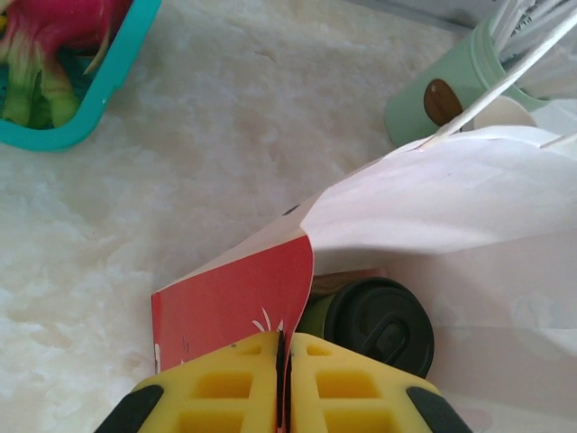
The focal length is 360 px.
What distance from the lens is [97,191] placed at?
31.7cm

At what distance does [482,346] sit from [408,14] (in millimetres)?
508

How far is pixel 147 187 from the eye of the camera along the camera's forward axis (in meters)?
0.334

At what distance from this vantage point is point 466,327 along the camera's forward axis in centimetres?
25.1

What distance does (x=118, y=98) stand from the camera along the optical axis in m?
0.343

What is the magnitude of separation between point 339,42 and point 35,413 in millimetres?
505

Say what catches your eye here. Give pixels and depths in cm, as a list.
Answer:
- coffee cup (379, 320): 24.5 cm

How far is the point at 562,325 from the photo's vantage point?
0.648 feet

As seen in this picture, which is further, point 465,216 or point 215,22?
point 215,22

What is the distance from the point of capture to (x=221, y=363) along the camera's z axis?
7.3 centimetres

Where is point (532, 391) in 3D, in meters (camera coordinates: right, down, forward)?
(0.149, 0.102, 0.208)

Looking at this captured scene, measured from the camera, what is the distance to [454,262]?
254 millimetres

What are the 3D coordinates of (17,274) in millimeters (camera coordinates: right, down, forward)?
(-212, 44, 281)

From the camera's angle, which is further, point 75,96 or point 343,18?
point 343,18

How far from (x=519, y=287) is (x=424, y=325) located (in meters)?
0.067

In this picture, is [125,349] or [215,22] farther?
[215,22]

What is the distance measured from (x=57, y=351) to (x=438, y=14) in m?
0.689

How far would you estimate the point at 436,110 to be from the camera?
38.9 centimetres
